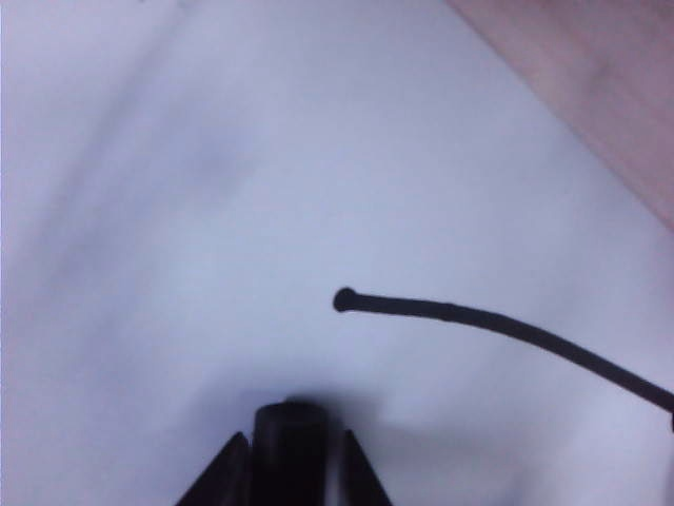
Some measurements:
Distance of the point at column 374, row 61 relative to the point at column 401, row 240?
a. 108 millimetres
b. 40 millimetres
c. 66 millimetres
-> b
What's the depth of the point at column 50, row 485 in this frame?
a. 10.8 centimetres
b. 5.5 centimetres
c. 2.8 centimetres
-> a
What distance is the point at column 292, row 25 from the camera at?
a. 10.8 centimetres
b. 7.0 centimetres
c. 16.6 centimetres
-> a
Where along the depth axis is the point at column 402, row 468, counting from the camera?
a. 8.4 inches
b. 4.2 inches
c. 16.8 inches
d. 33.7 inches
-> b
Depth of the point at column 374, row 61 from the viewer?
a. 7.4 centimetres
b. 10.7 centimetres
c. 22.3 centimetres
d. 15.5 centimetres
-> b
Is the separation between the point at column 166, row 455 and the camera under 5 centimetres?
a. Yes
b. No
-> b
